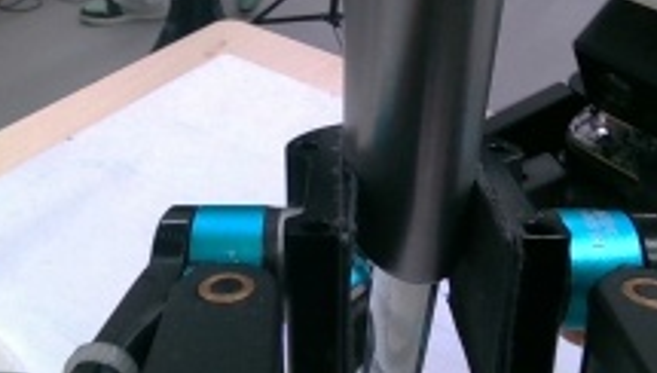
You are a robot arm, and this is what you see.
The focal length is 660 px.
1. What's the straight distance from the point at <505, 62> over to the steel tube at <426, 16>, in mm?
2163 mm.
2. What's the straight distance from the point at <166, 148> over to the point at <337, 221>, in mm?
464 mm.
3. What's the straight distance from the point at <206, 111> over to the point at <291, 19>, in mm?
1473 mm.
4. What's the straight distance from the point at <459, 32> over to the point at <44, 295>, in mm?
383 mm.
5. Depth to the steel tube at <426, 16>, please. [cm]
7.0 cm.
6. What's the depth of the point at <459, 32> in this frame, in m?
0.071 m.
